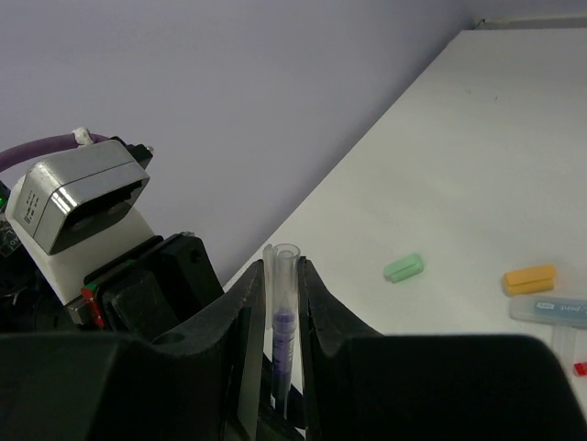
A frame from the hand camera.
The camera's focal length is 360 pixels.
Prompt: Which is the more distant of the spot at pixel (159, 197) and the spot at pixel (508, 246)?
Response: The spot at pixel (159, 197) is deeper.

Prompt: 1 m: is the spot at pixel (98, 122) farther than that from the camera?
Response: No.

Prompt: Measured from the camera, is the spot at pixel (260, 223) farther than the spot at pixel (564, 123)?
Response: Yes.

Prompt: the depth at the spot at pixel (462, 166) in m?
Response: Around 0.483 m.

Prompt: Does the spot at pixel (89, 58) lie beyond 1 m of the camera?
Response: No.

